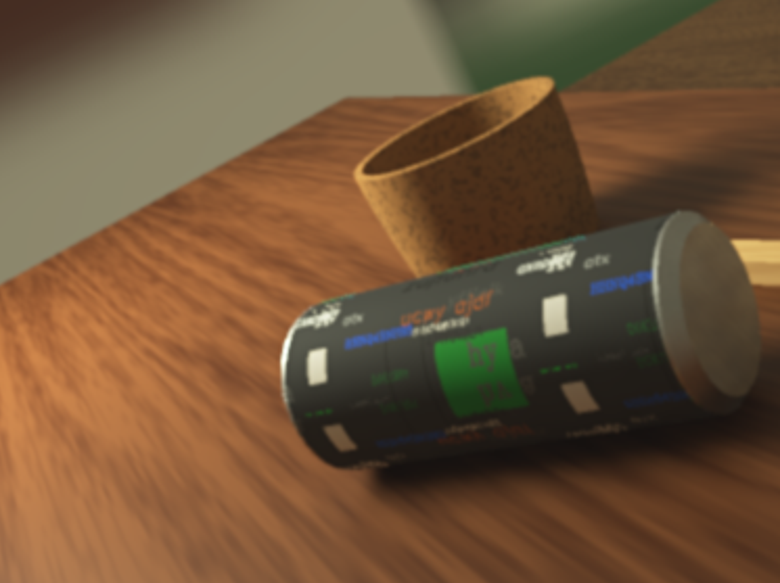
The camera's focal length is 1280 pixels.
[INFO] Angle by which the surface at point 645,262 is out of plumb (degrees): 60
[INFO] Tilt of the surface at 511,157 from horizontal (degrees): 87
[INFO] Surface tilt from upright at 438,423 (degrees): 10
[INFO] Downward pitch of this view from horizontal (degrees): 16
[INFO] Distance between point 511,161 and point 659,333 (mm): 182
